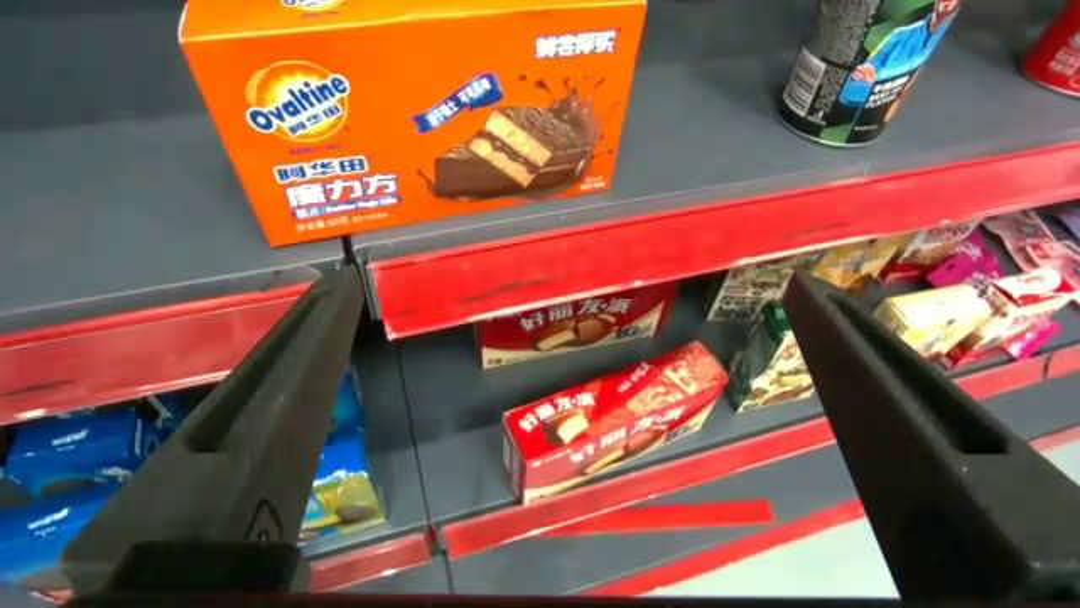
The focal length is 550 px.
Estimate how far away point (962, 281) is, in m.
0.773
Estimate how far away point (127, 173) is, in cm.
29.8
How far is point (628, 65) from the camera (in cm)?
25.0
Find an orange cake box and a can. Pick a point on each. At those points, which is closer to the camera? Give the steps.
Orange cake box: at (417, 110), depth ≈ 24.0 cm
Can: at (861, 59), depth ≈ 30.6 cm
Comparison: 24.0 < 30.6
Answer: orange cake box
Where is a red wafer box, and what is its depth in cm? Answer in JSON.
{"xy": [583, 429], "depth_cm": 55.7}
